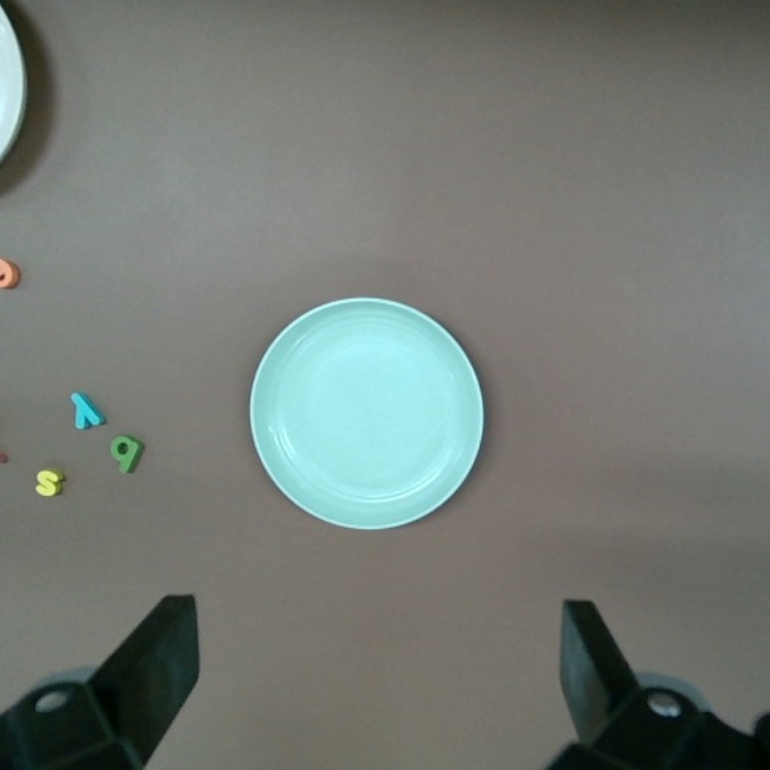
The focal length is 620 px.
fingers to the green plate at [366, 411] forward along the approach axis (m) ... 0.385
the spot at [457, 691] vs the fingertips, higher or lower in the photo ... lower
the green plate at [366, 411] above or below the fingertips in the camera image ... above
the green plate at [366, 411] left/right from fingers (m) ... 0.038 left
